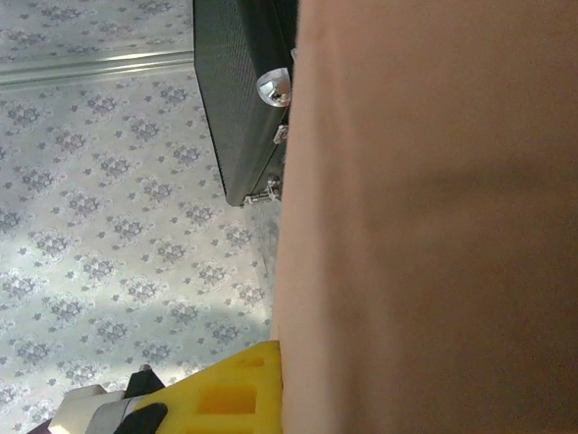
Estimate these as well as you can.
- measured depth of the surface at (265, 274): 73.4 cm
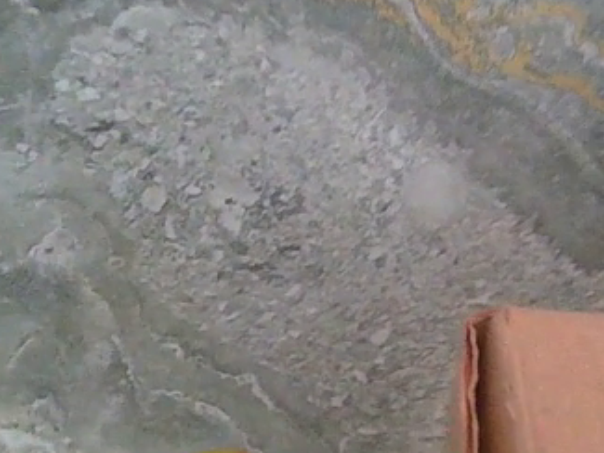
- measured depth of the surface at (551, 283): 13.4 cm
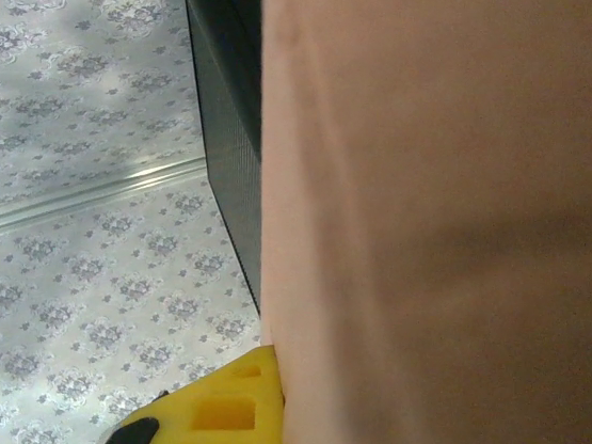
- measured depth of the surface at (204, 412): 7.1 cm
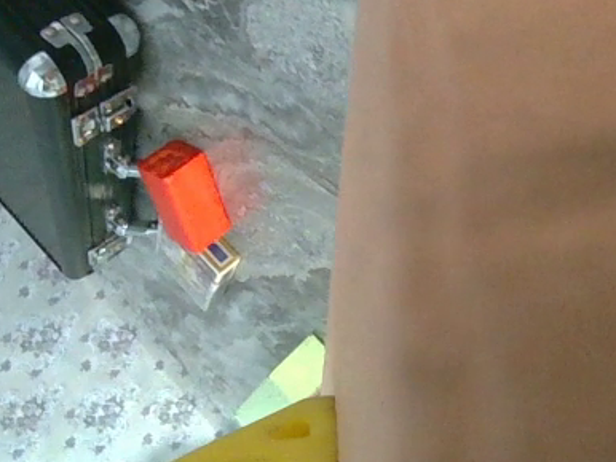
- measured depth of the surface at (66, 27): 29.7 cm
